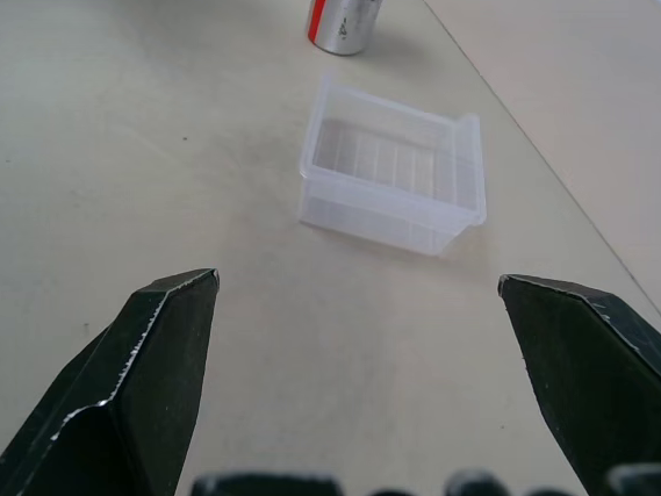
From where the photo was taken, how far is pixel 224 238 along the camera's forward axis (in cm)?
22.9

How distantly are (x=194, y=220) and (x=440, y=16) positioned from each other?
0.335 m

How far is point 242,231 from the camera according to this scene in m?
0.235

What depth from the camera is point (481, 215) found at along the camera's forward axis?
24.3cm

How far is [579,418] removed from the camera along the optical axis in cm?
7.6

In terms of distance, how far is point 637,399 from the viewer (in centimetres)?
6.4

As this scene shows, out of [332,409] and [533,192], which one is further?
[533,192]

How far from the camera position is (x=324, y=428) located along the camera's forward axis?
7.35 inches

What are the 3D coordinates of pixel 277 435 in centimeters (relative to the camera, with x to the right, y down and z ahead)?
(-2.1, 7.3, 18.0)

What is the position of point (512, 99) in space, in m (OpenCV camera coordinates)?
(0.151, -0.123, 0.379)

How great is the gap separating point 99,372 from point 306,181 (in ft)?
0.562

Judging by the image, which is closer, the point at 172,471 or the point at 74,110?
the point at 172,471

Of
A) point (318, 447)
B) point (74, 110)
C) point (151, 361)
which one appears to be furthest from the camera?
point (74, 110)

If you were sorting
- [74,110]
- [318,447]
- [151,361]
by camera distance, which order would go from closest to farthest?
[151,361], [318,447], [74,110]

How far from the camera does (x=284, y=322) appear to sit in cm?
21.1

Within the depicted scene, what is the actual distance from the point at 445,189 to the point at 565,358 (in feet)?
0.700

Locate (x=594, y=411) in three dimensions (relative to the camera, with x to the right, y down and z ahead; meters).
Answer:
(0.042, 0.026, 0.073)

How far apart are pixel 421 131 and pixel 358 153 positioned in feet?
0.171

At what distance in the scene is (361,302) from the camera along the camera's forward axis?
0.229 m

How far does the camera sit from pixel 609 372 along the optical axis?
0.228 ft

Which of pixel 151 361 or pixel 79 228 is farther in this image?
pixel 79 228

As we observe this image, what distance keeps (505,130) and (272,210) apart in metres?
0.207

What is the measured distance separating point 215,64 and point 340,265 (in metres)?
0.168
